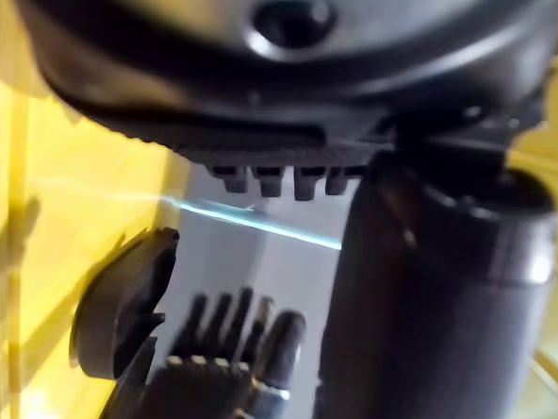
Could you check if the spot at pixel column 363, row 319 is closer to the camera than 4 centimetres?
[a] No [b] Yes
a
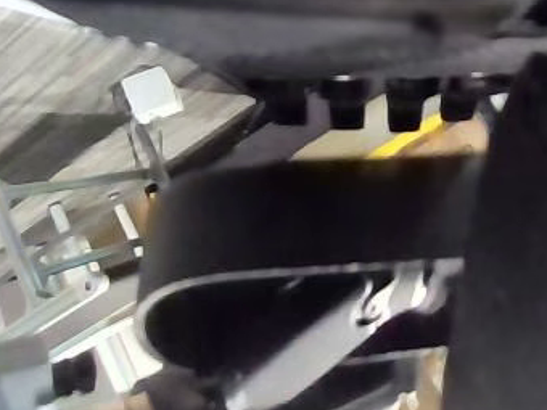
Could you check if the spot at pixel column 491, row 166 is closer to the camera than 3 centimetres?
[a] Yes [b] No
b
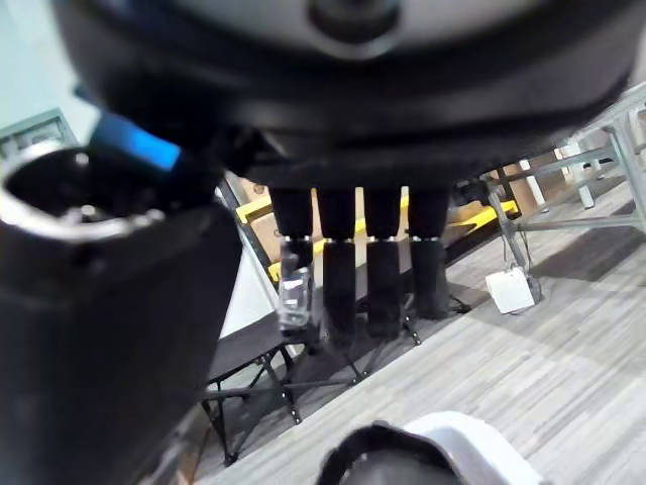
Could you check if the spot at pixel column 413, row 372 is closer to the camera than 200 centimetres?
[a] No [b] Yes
b
